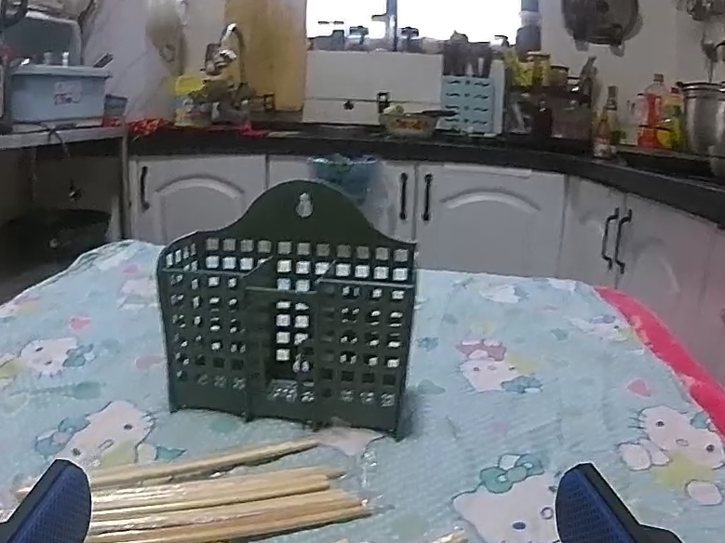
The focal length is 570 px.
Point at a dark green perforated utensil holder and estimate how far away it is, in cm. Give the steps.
Pixel: (285, 311)
Edge pixels: (158, 287), (412, 313)
Span in pixels = √((412 − 158)² + (313 − 287)²) = 255 px
Real span ≈ 17.4 cm
Distance from the camera = focal length × real span / span in pixels = 570 × 17.4 / 255 = 38.9 cm
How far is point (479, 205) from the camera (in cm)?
147.0
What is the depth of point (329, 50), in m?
1.967
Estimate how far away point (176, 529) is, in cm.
26.7
